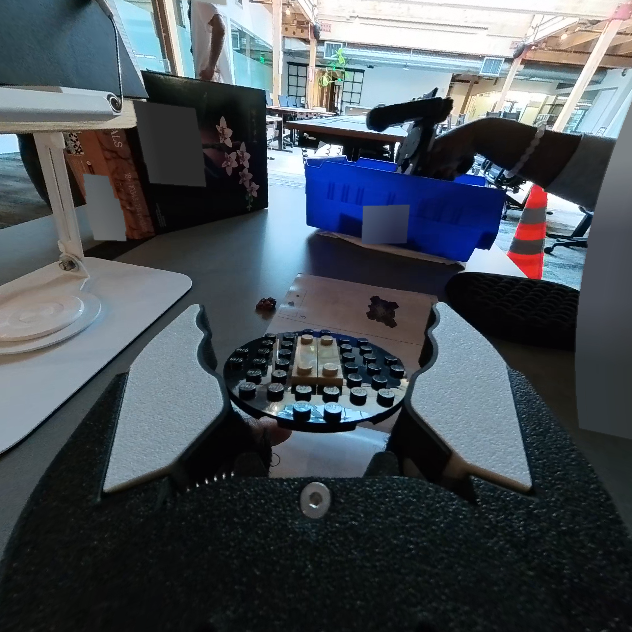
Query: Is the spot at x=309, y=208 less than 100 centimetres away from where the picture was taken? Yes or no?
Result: yes
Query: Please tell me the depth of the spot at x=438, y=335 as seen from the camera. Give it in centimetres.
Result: 9.7
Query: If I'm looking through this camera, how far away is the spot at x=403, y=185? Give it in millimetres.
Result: 368
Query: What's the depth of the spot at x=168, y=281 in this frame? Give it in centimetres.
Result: 30.1
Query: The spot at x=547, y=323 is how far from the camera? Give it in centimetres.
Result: 27.2
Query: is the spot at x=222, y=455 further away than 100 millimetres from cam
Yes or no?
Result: no
